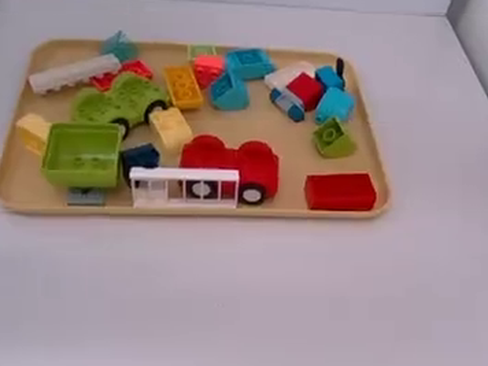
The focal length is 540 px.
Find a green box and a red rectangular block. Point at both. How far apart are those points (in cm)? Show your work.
Green box: pixel (81, 155), depth ≈ 49.8 cm
Red rectangular block: pixel (343, 192), depth ≈ 51.8 cm
Gap across the image ≈ 24.8 cm
Depth gap = 51.8 - 49.8 = 2.0 cm
Straight-line distance = √(gap across the image² + depth gap²) = √(24.8² + 2.0²) = 24.9 cm
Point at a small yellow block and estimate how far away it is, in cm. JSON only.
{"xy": [185, 93], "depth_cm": 57.8}
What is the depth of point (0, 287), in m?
0.440
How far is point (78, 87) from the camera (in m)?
0.594
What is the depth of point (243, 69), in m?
0.620
